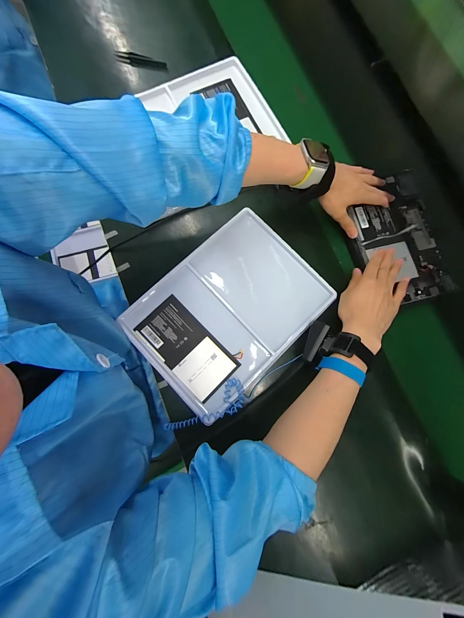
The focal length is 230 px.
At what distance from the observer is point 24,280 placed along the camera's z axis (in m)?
0.207

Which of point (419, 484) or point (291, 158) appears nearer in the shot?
point (291, 158)

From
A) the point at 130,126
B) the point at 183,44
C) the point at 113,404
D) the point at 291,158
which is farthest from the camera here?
the point at 183,44

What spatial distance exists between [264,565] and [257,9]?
1.068m

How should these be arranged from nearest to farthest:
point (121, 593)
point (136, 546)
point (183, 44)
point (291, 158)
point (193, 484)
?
point (121, 593) → point (136, 546) → point (193, 484) → point (291, 158) → point (183, 44)

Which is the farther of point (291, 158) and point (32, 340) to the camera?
point (291, 158)

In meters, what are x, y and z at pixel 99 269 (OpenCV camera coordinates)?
(-0.369, -0.112, 0.630)

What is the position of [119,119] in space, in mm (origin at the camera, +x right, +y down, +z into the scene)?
(-99, -167, 199)

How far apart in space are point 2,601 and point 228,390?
0.921 feet

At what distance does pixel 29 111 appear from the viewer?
17.1cm

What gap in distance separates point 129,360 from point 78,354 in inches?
7.24

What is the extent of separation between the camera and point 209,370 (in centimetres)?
38.4

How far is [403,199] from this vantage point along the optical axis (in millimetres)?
443

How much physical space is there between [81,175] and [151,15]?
69.3 centimetres

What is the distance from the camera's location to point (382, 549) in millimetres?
357

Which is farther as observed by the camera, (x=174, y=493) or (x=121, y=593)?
(x=174, y=493)

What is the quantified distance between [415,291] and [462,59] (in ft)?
2.812

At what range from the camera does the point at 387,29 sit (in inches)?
32.09

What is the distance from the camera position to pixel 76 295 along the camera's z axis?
271 millimetres

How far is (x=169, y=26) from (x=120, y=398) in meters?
0.803

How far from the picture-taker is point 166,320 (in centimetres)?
39.6

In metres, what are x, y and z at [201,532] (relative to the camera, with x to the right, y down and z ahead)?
(-0.028, 0.203, 0.204)

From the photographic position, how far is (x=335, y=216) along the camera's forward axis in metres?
0.394
